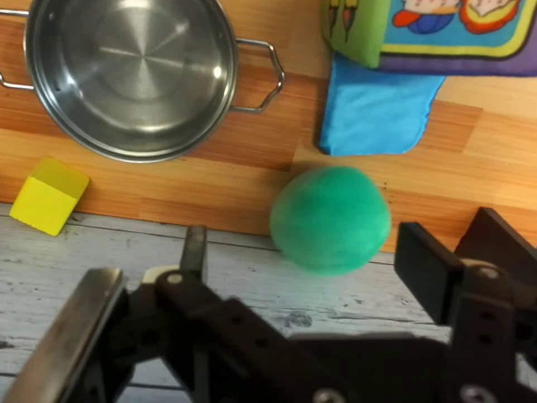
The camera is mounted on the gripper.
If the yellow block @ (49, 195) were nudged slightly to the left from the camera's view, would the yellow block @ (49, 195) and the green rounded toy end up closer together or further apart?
Further apart
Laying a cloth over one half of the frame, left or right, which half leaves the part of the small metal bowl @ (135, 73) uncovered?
Right
